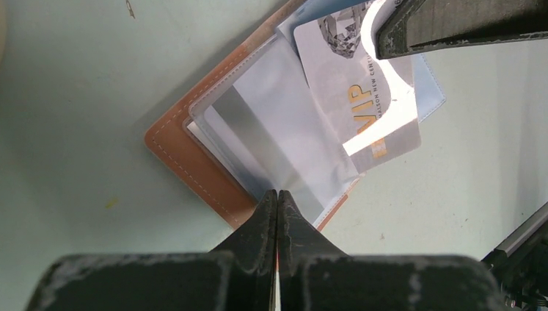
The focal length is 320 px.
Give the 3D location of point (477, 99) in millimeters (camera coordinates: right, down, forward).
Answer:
(176, -48, 267)

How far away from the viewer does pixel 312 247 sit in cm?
8.1

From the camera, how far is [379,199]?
8.20 inches

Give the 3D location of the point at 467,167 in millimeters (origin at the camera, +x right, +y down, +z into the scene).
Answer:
(170, 11, 270)

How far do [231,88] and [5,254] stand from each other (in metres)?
0.098

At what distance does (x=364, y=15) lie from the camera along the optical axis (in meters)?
0.144

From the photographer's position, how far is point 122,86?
119 millimetres

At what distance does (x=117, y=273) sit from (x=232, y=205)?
0.111 metres

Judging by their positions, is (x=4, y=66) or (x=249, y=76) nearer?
(x=4, y=66)

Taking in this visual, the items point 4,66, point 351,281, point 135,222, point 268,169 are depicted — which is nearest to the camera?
point 351,281

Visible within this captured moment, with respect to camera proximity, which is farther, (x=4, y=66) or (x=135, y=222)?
(x=135, y=222)

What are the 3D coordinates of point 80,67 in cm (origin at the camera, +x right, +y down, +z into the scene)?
(-6.8, -3.1, 11.1)

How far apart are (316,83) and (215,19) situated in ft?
0.177

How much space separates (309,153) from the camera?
0.517 ft

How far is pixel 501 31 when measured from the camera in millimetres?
136

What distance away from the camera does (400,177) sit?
0.218 metres

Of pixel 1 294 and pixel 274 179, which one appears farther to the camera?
pixel 274 179

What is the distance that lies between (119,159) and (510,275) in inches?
15.39

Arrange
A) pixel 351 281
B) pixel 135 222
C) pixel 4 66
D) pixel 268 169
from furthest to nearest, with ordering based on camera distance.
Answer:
pixel 268 169, pixel 135 222, pixel 4 66, pixel 351 281

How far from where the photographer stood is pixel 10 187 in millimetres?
104

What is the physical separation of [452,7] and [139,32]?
13.0 cm

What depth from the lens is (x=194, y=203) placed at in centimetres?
13.9
